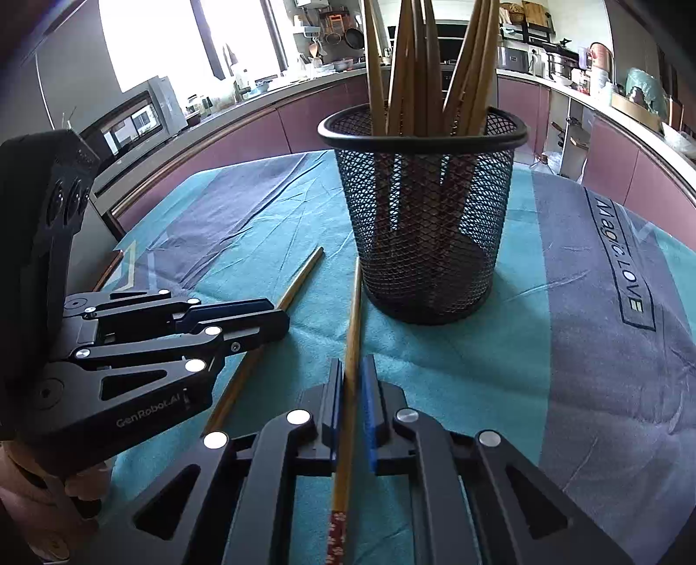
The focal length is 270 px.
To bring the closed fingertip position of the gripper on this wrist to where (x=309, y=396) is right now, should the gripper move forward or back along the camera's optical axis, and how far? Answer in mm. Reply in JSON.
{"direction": "back", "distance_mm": 37}

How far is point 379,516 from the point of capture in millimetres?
82

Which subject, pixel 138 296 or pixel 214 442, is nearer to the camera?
pixel 214 442

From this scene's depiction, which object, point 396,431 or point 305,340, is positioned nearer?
point 396,431

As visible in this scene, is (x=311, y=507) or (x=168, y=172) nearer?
(x=311, y=507)

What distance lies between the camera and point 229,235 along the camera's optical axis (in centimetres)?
23.0

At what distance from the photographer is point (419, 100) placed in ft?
0.347

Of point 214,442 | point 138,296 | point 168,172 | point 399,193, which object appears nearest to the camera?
point 214,442

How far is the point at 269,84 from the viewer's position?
1.207 meters

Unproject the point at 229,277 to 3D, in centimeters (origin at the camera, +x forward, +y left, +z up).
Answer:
(19.2, 9.3, 1.8)

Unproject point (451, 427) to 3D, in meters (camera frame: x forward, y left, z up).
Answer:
(0.100, -0.044, -0.054)

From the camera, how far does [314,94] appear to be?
0.969 metres

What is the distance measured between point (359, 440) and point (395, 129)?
0.493 ft

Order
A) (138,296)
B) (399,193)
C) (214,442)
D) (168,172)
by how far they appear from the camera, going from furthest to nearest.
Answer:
(168,172) > (138,296) > (399,193) > (214,442)

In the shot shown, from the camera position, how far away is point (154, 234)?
0.294 meters

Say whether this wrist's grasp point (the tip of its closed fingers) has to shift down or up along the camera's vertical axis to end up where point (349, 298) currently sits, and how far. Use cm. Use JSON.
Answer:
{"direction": "up", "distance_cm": 3.8}

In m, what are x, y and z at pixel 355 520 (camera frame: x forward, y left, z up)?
(0.082, -0.002, -0.090)

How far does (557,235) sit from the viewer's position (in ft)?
0.509

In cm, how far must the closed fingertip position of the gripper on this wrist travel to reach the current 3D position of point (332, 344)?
2.0

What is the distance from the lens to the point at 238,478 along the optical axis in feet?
0.203

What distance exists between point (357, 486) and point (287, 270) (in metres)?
0.142

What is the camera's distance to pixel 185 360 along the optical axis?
8.3 cm

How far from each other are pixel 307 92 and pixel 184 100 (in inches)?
26.07

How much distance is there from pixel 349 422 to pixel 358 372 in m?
0.025

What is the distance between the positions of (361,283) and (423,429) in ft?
0.339

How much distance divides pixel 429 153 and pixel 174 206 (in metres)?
0.415

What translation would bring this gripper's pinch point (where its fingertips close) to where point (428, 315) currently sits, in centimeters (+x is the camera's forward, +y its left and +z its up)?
(0.2, -3.9, 2.9)
